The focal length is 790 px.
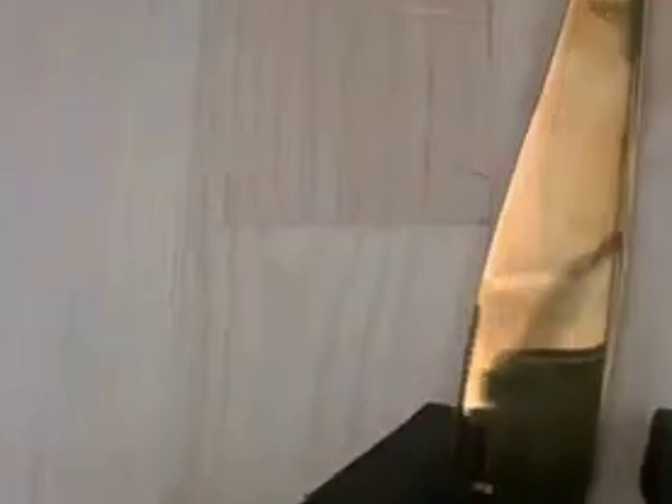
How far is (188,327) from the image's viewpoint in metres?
0.10

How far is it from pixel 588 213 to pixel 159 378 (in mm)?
58

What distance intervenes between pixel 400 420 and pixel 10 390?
0.05 metres

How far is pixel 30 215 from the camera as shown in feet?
0.37

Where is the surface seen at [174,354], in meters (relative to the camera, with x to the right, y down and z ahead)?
(-0.020, 0.013, 0.105)

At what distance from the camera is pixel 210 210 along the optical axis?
108 mm

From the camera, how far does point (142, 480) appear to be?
0.335 feet

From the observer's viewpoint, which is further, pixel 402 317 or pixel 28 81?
pixel 28 81

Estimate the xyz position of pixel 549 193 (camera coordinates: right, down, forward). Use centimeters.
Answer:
(2.6, -0.7, 9.4)

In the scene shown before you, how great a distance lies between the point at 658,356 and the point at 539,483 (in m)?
0.02

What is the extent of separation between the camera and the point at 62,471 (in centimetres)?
10.5

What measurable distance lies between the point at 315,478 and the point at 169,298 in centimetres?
3.0

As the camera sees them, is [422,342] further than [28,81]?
No

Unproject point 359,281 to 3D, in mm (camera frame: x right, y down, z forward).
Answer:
(3, 4, 99)

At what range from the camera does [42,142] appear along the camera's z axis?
0.12m

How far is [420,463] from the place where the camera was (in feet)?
0.28

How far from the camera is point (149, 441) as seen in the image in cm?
10.3

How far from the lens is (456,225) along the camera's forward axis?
3.78 inches

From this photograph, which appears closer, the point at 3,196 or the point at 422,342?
the point at 422,342

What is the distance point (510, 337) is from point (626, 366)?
1.4 cm

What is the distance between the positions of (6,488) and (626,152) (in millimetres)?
90
